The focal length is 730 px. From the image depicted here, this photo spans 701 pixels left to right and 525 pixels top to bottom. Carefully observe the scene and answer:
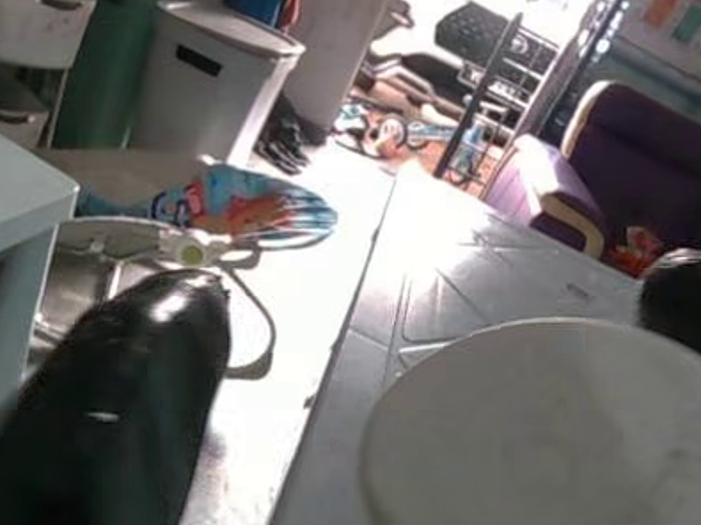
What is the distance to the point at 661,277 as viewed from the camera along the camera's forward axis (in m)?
0.096

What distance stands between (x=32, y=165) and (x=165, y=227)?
1.143ft

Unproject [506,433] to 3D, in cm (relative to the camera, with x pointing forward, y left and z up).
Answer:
(6.4, -1.4, -1.5)

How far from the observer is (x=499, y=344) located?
71mm

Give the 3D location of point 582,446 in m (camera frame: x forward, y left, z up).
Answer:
(0.062, -0.020, -0.016)

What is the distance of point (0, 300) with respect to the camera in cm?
98.9

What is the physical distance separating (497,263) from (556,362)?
52.5cm

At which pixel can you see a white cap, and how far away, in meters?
(565, 490), 0.061 meters

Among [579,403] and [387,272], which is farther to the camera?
[387,272]

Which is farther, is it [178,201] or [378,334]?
[178,201]

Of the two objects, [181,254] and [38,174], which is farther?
[181,254]

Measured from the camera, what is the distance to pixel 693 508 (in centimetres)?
5.8

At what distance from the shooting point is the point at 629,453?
0.061 m

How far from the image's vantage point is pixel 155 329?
81 millimetres

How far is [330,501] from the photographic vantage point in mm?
277

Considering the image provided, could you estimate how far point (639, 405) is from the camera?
64 mm
